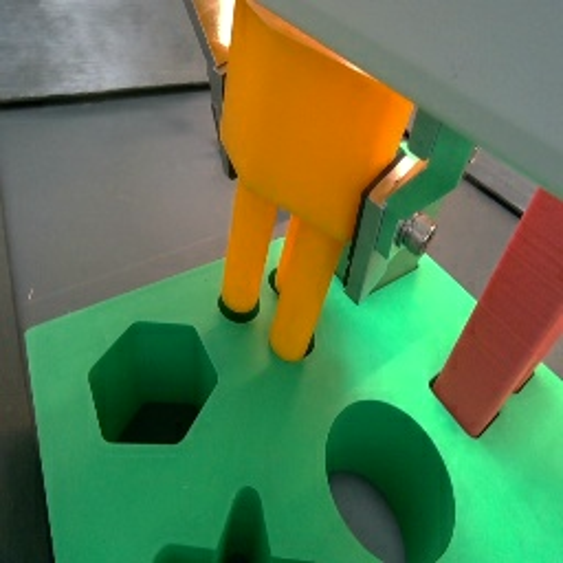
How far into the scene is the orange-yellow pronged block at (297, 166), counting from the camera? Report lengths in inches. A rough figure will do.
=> Roughly 4 inches.
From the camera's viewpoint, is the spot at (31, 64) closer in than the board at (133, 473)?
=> No.
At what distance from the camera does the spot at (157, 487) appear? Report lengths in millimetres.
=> Roughly 122 millimetres.
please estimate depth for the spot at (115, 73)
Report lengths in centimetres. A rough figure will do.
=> Roughly 43 centimetres.
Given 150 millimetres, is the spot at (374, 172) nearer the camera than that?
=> Yes.
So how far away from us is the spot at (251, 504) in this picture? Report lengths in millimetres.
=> Roughly 129 millimetres.
